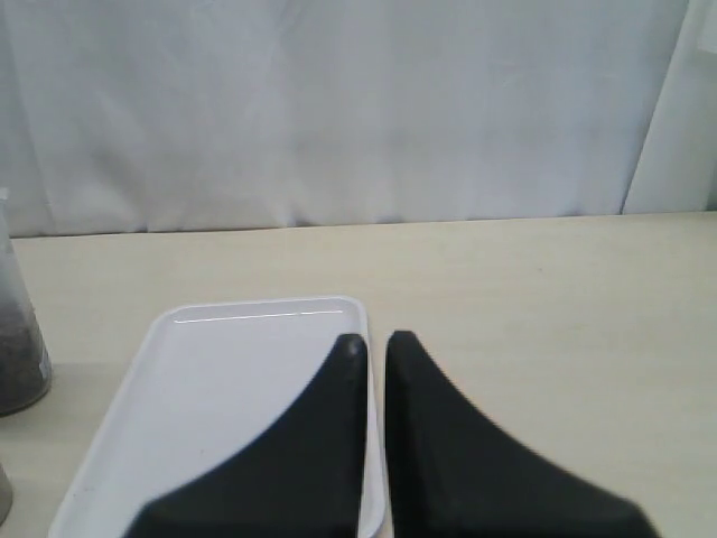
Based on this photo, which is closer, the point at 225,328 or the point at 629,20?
the point at 225,328

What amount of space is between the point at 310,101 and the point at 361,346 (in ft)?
1.843

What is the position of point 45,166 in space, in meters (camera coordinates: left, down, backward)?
(0.378, -0.096, -0.675)

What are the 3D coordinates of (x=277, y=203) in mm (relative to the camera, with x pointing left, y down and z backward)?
(102, -54, -703)

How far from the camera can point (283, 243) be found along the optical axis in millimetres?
682

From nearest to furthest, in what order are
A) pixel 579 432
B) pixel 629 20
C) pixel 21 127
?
1. pixel 579 432
2. pixel 629 20
3. pixel 21 127

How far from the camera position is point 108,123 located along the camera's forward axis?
647 mm

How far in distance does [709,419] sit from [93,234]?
0.693m

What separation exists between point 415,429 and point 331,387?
18mm

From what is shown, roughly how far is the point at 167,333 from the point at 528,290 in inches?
13.94

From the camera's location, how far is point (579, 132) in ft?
2.159

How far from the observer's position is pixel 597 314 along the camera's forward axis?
1.707 ft

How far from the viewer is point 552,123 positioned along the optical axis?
25.66 inches

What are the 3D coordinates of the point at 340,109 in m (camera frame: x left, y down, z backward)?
(0.020, -0.158, -0.640)

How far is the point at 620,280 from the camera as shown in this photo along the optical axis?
1.879 ft

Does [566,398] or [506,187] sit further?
[506,187]

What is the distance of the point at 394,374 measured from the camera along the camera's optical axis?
97mm

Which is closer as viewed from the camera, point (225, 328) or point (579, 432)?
point (579, 432)

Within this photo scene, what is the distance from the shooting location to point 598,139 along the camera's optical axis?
663 mm

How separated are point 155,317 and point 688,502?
18.00 inches

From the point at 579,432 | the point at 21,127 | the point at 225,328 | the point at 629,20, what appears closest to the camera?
the point at 579,432

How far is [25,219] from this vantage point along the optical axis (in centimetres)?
71.2

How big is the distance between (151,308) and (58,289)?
123 mm
